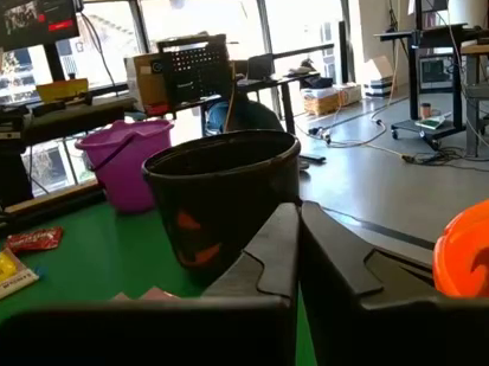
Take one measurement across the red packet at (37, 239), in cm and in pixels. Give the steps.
Actual size ~ 8.7 cm
Opposite edges: (5, 244), (61, 237)
Size in pixels = sqrt((61 - 5)**2 + (244 - 237)**2) = 56 px
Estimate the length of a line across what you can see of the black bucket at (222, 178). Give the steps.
Actual size ~ 14.8 cm
Opposite edges: (164, 223), (297, 171)
Size in pixels = sqrt((297 - 164)**2 + (223 - 171)**2) = 143 px
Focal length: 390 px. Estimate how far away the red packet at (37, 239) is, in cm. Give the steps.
Distance = focal length * actual size / size in pixels = 390 * 8.7 / 56 = 60.6 cm
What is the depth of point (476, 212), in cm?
22.6
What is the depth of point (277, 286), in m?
0.06
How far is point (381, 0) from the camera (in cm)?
490.8
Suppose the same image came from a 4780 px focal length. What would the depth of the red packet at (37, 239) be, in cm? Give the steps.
Distance = focal length * actual size / size in pixels = 4780 * 8.7 / 56 = 742.6 cm
